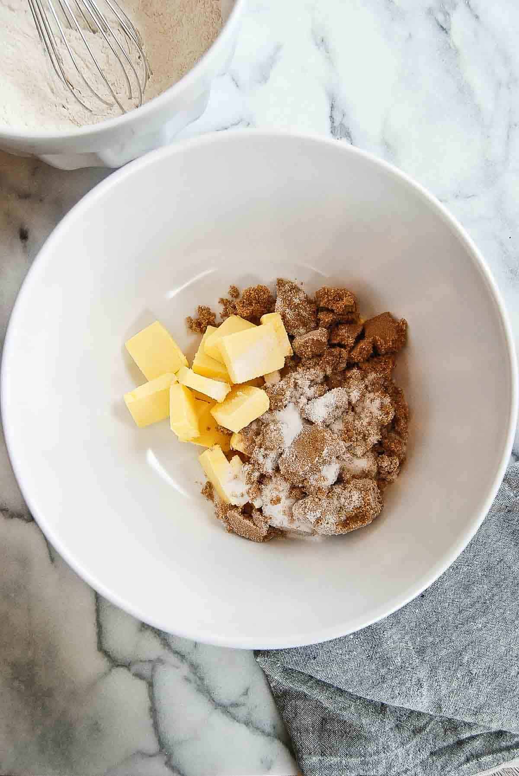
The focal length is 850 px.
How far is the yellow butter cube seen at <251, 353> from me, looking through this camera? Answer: About 0.414 m
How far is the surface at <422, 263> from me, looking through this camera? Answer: About 0.408 m
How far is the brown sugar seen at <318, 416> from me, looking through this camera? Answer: About 0.414 m
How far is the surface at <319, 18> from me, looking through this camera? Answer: About 0.439 m
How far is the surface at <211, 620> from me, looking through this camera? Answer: About 0.397 m
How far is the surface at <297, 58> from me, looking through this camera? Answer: About 0.440 m
